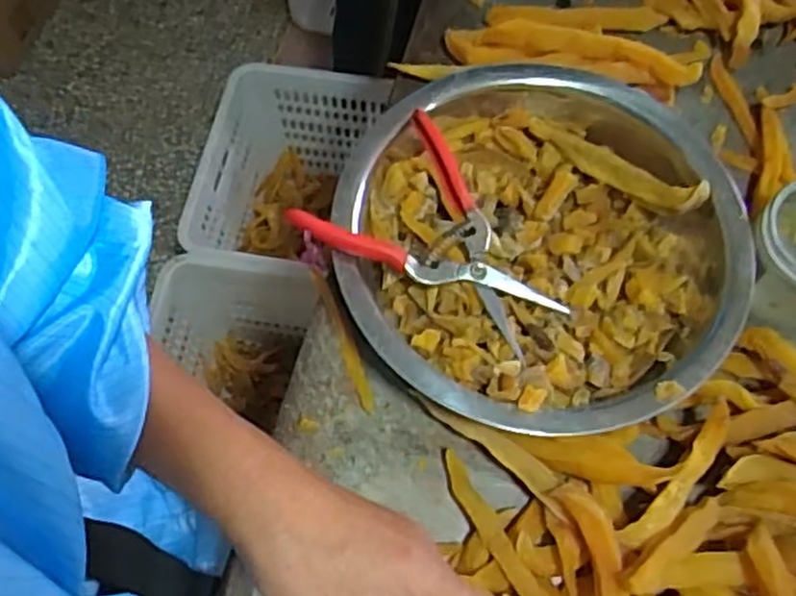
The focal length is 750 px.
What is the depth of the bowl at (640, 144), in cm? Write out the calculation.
Opposite edges: (333, 253), (756, 253)
Real size across the view ≈ 29.8 cm
Apparent size = 756 − 333 = 423 px
Distance from the camera = focal length × real size / apparent size = 750 × 29.8 / 423 = 52.8 cm
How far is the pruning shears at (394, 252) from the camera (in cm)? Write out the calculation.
Opposite edges: (413, 112), (569, 314)
Real size across the view ≈ 16.8 cm
Apparent size = √((569 − 413)² + (314 − 112)²) = 255 px
Distance from the camera = focal length × real size / apparent size = 750 × 16.8 / 255 = 49.4 cm
